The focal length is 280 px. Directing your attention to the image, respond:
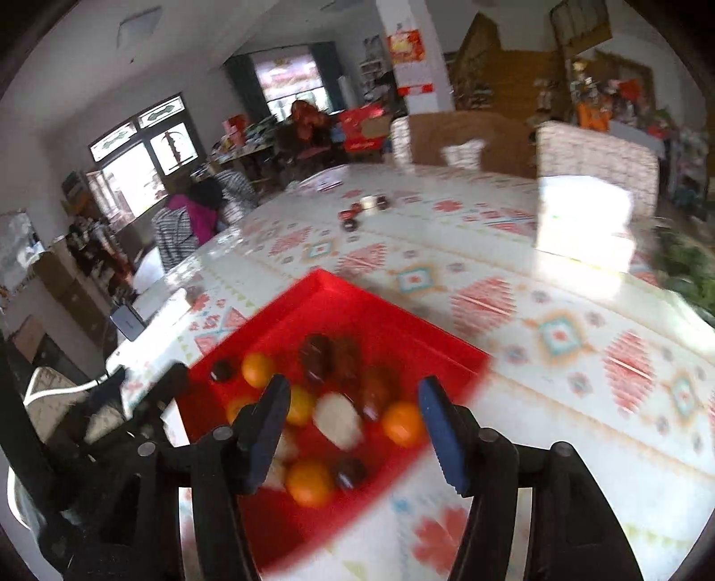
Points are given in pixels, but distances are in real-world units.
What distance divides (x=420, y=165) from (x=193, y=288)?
62.8 centimetres

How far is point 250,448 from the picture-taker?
7.2 centimetres

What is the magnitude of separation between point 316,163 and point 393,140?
2.516 m

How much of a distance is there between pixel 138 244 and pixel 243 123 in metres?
2.524

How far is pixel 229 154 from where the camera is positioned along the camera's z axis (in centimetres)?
349.6

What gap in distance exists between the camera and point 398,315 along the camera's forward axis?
25.2 cm

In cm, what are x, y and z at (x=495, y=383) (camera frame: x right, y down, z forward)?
(12.0, 6.3, 20.4)

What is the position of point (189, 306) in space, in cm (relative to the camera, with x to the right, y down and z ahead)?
(-28.9, -0.5, 42.5)

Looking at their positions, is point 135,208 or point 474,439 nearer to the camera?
point 474,439

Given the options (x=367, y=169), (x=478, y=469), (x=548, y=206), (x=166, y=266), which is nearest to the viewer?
(x=478, y=469)

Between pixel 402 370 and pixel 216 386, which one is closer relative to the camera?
pixel 402 370

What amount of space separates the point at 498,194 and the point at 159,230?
3.580ft

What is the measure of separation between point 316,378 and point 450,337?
4.74 inches

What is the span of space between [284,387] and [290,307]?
0.225 m

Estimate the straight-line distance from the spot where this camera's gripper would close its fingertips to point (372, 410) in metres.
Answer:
0.080

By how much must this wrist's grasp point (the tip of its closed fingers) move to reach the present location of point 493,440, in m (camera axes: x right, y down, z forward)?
(0.043, 0.005, -0.058)

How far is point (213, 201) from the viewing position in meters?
0.922

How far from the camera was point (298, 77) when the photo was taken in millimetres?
4198

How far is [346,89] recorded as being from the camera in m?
4.728

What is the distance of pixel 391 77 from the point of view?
1.949 meters

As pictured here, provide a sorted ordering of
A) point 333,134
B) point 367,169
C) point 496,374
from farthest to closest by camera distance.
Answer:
point 333,134 > point 367,169 > point 496,374

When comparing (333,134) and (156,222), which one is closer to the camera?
(156,222)

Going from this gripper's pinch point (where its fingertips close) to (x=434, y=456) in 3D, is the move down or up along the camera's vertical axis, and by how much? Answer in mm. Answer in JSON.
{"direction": "down", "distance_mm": 73}

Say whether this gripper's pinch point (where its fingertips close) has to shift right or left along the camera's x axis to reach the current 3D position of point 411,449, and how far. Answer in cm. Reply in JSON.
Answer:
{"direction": "right", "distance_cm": 4.3}

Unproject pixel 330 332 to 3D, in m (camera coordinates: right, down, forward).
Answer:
(-0.024, 0.025, 0.295)

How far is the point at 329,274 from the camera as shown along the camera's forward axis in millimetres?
317

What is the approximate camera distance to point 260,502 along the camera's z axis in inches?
6.87
